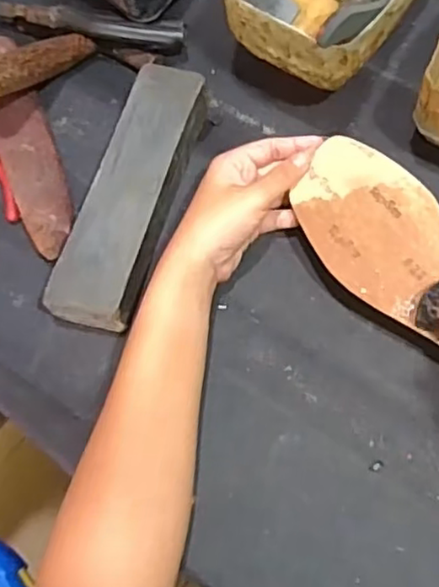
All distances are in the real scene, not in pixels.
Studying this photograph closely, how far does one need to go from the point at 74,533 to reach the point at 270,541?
0.360ft

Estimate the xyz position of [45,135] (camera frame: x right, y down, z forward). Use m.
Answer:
(-0.129, -0.123, 0.501)

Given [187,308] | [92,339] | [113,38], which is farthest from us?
[113,38]

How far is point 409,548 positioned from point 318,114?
32.6 centimetres

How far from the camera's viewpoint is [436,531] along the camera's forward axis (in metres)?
0.390

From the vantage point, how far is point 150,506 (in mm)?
378

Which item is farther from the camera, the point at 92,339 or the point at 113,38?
the point at 113,38

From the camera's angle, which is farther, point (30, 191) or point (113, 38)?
point (113, 38)

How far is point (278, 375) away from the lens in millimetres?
435

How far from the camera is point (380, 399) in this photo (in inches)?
16.55

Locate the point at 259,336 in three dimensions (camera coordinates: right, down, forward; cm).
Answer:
(2.9, 2.6, 44.5)

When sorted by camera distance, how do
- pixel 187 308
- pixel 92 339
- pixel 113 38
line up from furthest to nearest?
pixel 113 38, pixel 92 339, pixel 187 308

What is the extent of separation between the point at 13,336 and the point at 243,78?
273 mm

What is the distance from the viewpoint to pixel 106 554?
0.365 m

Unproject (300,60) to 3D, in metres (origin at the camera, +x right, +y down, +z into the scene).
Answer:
(0.060, -0.175, 0.456)

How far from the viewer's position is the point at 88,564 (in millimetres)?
361

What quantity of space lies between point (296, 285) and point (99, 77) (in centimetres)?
25.3

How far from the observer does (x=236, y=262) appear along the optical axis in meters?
0.441

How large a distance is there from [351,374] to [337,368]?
0.010 metres

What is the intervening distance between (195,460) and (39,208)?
0.678 feet

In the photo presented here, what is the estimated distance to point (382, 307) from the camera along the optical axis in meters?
0.404

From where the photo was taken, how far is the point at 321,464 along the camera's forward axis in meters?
0.412

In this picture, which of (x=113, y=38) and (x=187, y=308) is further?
(x=113, y=38)
